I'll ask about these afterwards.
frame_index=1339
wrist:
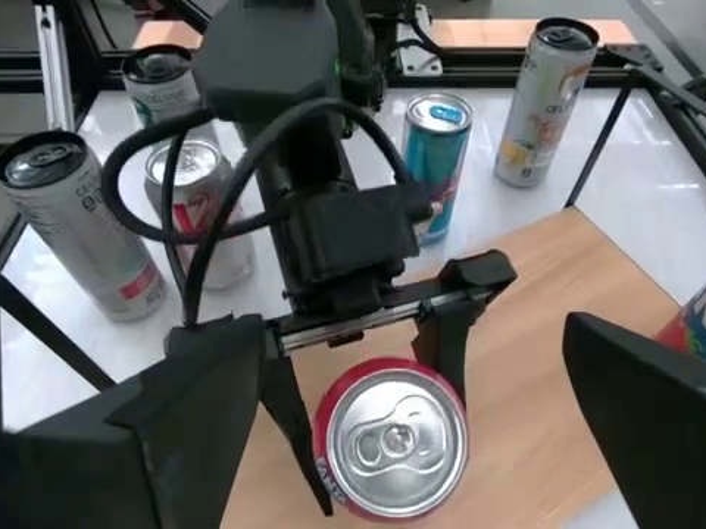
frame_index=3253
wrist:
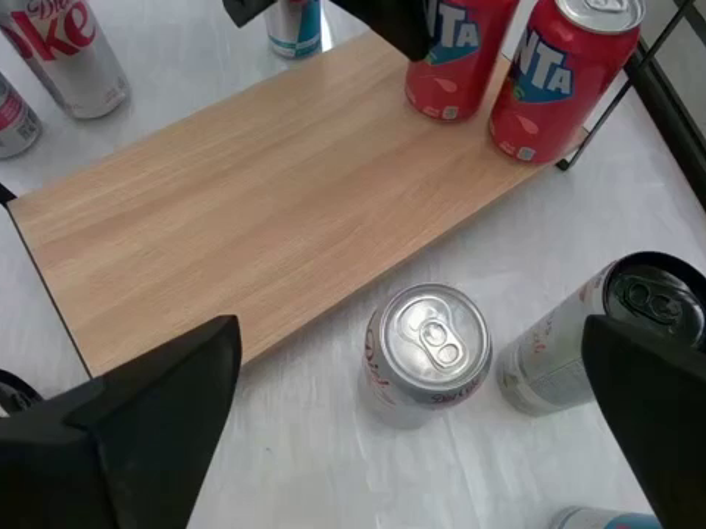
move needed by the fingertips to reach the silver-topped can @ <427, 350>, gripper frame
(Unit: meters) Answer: 0.015 meters to the right, 0.063 meters down, 0.105 meters forward
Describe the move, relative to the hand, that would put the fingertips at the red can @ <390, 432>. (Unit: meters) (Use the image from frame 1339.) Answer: 0.003 meters to the left, 0.073 meters down, 0.057 meters forward
